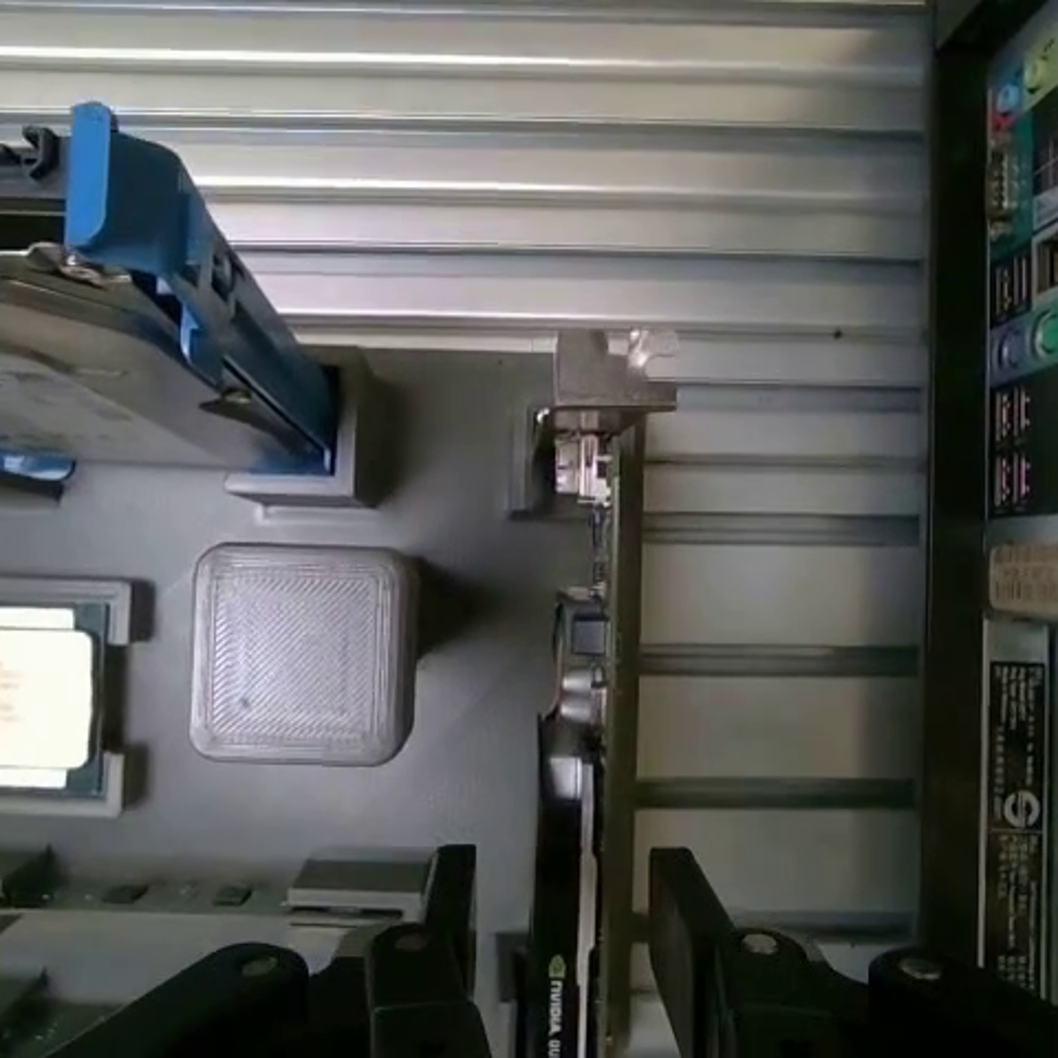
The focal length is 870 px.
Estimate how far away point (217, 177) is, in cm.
26.6
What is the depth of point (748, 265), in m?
0.27
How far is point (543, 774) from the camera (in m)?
0.18
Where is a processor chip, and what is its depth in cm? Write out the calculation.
Location: (16, 684)
Edge pixels: (13, 768), (19, 629)
Size in pixels = √((19 − 13)² + (768 − 629)²) = 139 px
True size ≈ 3.8 cm
Distance from the camera = focal length × true size / size in pixels = 870 × 3.8 / 139 = 23.8 cm
